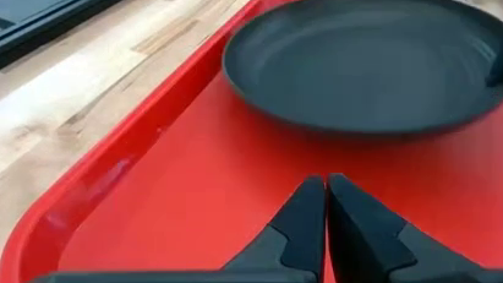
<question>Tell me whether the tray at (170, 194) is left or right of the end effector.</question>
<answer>left</answer>
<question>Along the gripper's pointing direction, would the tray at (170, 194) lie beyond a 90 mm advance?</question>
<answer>yes</answer>
